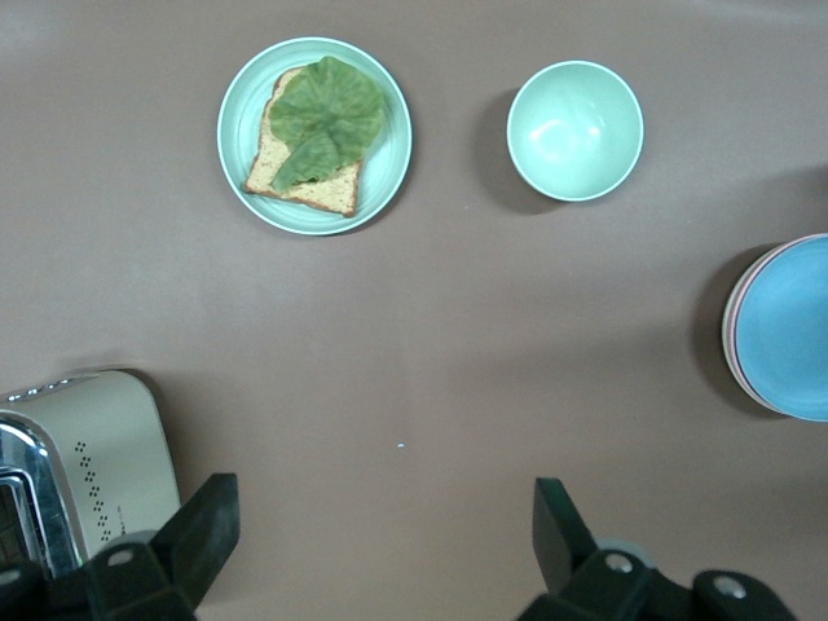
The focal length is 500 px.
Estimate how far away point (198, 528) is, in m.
0.125
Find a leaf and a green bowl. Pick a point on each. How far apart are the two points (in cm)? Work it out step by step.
Leaf: pixel (326, 115), depth ~ 50.7 cm
Green bowl: pixel (576, 122), depth ~ 52.8 cm
Offset in the image plane ~ 26.0 cm
Depth offset = 52.8 - 50.7 = 2.1 cm
Straight-line distance = sqrt(offset in the image plane**2 + depth offset**2) = sqrt(26.0**2 + 2.1**2) = 26.1 cm
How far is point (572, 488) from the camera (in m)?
0.576
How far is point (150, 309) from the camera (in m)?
0.550
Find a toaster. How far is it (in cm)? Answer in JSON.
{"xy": [87, 478], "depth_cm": 41.5}
